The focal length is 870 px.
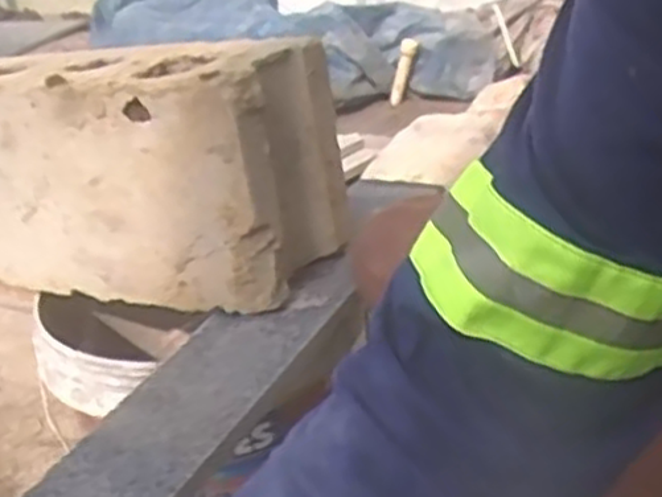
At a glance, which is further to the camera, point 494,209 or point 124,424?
point 124,424

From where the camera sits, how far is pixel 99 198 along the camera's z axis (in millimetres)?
712

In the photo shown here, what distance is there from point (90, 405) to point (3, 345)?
67.3 centimetres

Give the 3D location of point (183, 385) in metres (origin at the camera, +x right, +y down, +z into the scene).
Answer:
(-0.106, 0.098, 0.621)

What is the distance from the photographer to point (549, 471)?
336 mm

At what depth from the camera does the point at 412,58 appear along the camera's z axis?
195.0 cm

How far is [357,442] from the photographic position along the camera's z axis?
0.318m

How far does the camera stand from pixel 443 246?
1.178ft

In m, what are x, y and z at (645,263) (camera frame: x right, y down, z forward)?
(0.106, 0.005, 0.300)

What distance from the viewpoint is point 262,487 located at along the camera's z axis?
1.070ft

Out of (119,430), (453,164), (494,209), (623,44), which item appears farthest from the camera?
(453,164)

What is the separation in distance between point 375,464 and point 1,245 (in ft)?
1.915

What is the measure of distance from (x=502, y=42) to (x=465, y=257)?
69.98 inches

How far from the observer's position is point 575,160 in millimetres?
298

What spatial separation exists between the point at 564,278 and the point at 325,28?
5.301 feet

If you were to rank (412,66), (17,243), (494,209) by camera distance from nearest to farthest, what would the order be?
(494,209) < (17,243) < (412,66)

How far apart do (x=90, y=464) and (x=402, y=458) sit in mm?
302

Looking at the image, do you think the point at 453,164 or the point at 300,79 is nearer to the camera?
the point at 300,79

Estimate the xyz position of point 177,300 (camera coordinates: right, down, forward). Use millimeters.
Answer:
(-127, 43, 720)

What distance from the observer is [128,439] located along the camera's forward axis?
571mm

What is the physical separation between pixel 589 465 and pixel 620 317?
69mm

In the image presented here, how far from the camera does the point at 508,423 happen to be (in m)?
0.331

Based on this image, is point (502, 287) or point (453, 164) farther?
point (453, 164)
